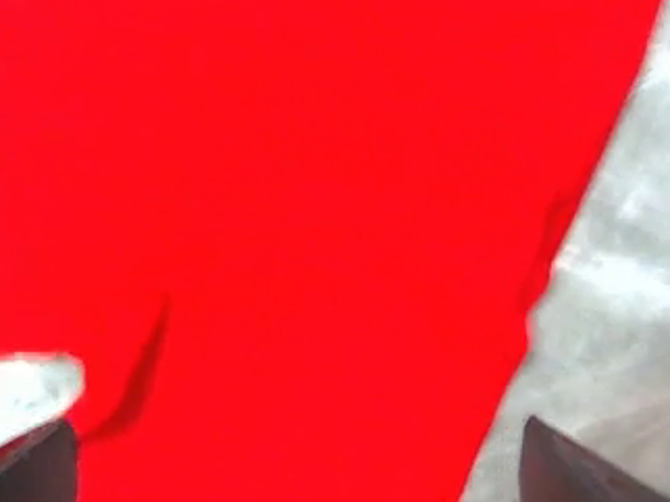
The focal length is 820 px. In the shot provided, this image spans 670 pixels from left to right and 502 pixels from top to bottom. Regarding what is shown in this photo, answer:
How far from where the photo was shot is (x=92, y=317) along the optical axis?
314mm

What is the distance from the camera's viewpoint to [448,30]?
1.059ft

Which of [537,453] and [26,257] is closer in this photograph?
[537,453]

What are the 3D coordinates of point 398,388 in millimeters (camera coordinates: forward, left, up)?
(317, -25, -54)

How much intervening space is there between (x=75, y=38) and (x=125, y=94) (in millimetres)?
29

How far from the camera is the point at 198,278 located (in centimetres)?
31.6

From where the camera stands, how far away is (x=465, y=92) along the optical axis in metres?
0.32

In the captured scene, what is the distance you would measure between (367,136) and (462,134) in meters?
0.04

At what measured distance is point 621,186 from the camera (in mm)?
327

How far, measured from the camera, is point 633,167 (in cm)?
32.8

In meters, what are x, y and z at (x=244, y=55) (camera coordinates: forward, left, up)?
(0.321, 0.035, 0.074)

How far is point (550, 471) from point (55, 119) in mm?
253

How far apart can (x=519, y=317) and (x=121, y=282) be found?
0.506 feet

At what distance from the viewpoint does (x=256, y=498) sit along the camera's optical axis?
312 mm

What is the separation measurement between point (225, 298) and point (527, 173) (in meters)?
0.12

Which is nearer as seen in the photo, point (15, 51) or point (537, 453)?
point (537, 453)

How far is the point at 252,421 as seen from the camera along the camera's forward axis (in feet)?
1.03

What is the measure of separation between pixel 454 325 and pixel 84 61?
0.573 ft

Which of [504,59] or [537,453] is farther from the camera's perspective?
[504,59]

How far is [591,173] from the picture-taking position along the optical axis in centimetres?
32.6

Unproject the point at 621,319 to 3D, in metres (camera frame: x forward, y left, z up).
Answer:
(0.323, -0.113, -0.027)
